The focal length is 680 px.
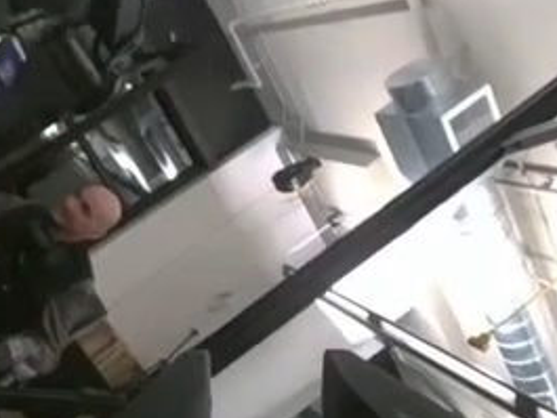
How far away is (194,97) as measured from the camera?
4628 millimetres

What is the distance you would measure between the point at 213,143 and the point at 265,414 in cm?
182.8

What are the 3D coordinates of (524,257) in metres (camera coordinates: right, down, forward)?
(1.201, 0.245, 3.477)

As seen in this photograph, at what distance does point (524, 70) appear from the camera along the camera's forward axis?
2.674m

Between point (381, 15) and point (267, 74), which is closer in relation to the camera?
point (381, 15)

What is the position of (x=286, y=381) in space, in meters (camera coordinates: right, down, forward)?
(0.045, 1.078, 4.218)

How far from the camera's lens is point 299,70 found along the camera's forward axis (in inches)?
168.50

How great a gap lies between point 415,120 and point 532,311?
1.238 meters

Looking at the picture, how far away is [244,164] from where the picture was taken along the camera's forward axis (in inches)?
187.27

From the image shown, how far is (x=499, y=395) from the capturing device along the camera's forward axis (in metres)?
3.615

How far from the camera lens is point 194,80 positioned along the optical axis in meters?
4.621

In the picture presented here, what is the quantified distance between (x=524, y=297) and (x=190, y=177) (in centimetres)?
223.4

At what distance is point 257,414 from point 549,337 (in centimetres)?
174.2

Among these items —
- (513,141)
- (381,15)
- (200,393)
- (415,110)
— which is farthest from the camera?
(381,15)

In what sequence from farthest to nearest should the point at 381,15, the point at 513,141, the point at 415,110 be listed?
1. the point at 381,15
2. the point at 415,110
3. the point at 513,141

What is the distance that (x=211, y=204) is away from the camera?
465.1cm

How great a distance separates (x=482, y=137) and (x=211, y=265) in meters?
3.824

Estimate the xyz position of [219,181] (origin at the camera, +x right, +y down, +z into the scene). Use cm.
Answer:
(-41.4, -18.2, 468.1)

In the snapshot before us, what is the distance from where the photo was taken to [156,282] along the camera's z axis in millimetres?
4500

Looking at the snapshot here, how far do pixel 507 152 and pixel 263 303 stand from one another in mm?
383

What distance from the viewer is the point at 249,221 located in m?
4.730

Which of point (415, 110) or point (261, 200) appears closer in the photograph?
point (415, 110)

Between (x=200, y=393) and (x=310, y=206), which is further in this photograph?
(x=310, y=206)
